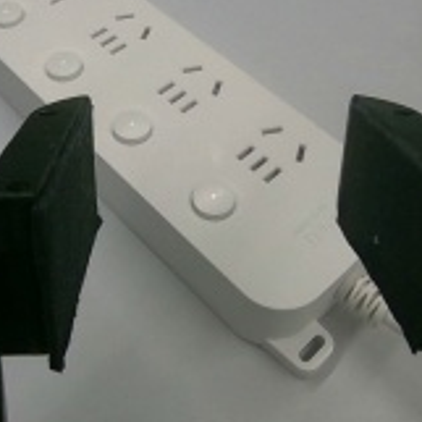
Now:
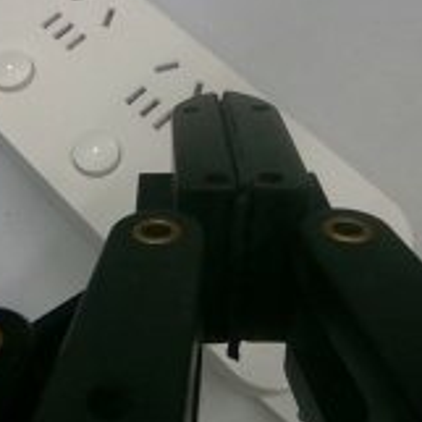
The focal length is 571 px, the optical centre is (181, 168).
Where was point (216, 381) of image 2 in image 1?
[224, 331]
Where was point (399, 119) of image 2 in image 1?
hidden
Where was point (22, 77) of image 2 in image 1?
[72, 70]
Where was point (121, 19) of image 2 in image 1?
[156, 35]
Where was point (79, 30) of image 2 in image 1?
[121, 41]
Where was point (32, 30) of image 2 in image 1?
[82, 39]
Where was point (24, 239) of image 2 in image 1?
hidden
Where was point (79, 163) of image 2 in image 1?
[117, 134]
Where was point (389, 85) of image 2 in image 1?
hidden
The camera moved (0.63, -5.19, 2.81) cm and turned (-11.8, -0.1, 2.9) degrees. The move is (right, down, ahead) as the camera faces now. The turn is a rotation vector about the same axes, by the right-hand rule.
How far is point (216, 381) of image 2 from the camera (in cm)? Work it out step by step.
Same point in image 1: (224, 331)
Lens distortion: small
Without the rotation = (224, 331) rotated by (11.8, 0.1, -2.9) degrees = (228, 207)
Disparity in y = 207 - 381 = -174 px
Pixels from centre = 207 - 168 = 39 px
Depth = (focal length * move down - pixels from centre * move ahead) / disparity = (571 * (-5.19) - 39 * 2.81) / (-174) = (-2963.49 - 109.59) / (-174) = -3073.08 / (-174) = 17.7 cm
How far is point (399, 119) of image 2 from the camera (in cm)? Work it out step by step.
Same point in image 1: hidden, so can't triangulate
Depth by eye ~ 21.2 cm
